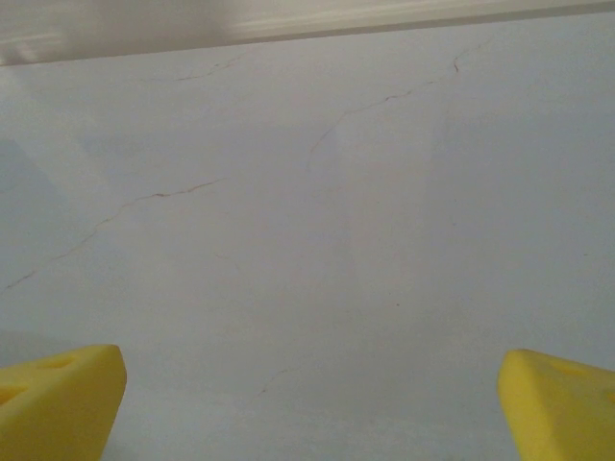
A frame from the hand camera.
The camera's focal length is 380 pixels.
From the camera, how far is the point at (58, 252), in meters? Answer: 0.250 m
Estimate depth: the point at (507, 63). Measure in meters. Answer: 0.299 m
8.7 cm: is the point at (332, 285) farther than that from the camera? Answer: yes
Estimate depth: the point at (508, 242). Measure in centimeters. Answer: 19.5 cm
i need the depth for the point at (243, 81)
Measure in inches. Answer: 14.0 in
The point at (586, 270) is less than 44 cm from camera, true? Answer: yes
